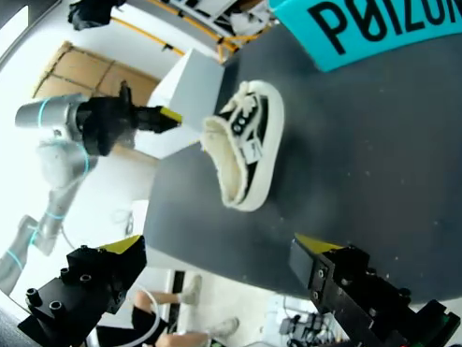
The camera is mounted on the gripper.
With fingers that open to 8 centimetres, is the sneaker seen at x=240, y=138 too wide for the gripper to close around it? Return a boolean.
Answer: true
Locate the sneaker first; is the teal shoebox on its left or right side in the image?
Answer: right
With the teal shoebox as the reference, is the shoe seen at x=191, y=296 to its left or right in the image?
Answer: left
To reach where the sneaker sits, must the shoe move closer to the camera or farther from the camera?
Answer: closer
